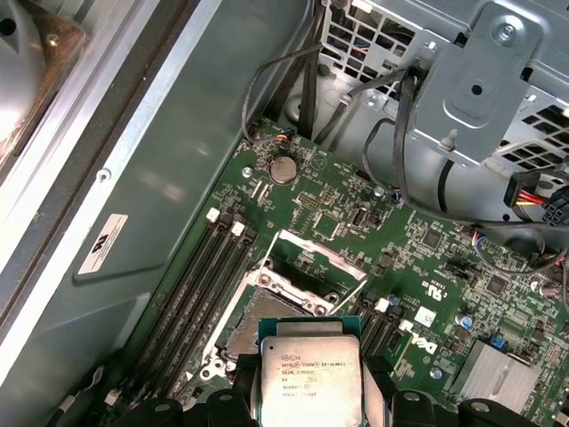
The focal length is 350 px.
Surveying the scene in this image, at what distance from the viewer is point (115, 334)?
24.9 centimetres

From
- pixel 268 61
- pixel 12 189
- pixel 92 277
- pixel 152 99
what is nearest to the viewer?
pixel 152 99

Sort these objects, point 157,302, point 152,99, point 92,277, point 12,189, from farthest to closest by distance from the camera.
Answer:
point 12,189
point 157,302
point 92,277
point 152,99

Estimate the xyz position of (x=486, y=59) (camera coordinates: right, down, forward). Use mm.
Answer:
(108, -85, 185)

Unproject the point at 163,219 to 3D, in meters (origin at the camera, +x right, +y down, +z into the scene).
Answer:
(-0.073, 0.001, 0.210)

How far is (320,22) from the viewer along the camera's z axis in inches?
9.73

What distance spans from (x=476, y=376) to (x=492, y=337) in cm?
3.1

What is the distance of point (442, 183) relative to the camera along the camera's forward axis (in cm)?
26.8

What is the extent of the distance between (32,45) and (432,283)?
36.7cm

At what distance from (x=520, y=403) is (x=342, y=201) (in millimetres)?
189

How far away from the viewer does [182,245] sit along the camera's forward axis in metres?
0.26

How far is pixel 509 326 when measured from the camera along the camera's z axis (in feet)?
0.85

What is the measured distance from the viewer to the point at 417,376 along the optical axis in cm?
25.7

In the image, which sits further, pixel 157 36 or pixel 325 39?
pixel 325 39

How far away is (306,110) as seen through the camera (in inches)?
11.00

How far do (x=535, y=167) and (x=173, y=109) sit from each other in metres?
0.26

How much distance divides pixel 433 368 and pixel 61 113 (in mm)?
362

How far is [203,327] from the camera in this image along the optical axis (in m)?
0.26

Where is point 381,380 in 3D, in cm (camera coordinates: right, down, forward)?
(3.5, 5.8, 12.5)

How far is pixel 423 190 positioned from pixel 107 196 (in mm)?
232

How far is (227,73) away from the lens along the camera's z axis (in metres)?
0.19

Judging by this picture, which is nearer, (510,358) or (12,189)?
(510,358)

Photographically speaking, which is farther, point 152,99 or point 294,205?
point 294,205
